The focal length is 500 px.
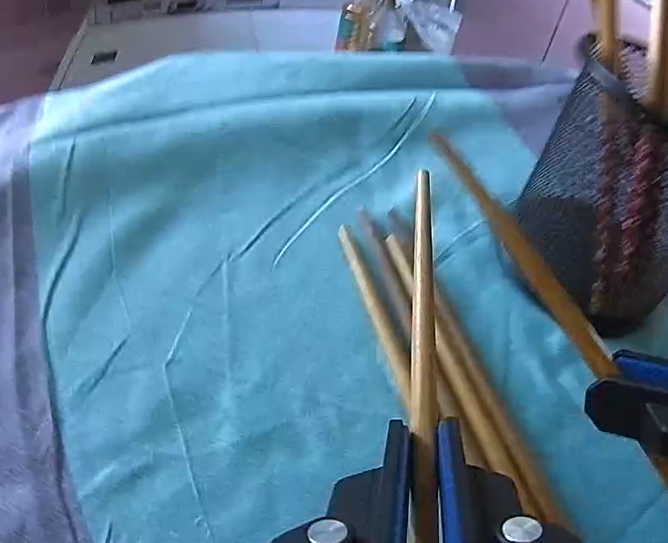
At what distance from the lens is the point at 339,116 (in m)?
0.246

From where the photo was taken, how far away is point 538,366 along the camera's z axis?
0.170 m

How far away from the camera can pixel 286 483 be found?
0.135 metres

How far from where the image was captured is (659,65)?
15.6cm

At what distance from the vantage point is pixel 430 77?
0.946 ft

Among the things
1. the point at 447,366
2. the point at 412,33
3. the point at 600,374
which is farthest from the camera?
the point at 412,33

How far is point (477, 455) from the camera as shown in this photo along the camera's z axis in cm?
13.9

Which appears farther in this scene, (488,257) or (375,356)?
(488,257)

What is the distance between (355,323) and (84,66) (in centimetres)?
204.4

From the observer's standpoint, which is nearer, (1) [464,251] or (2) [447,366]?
(2) [447,366]

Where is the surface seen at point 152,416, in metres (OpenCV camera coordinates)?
(-0.058, 0.043, 0.143)

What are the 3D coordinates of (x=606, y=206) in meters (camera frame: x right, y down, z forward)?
(0.091, -0.024, 0.150)

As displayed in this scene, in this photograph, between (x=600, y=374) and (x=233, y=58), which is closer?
(x=600, y=374)

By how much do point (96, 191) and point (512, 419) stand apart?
0.609 ft

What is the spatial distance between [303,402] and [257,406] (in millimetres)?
15

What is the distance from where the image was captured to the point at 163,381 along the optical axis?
0.152 metres

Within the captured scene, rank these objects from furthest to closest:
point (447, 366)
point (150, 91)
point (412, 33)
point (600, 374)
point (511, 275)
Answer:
point (412, 33)
point (150, 91)
point (511, 275)
point (447, 366)
point (600, 374)

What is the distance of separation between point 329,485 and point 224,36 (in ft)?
7.052

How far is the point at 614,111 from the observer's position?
132mm

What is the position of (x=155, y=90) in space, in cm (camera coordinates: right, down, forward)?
(-9.6, -9.5, 23.9)

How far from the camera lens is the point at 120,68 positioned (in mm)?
1716

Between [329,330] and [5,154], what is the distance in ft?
0.589
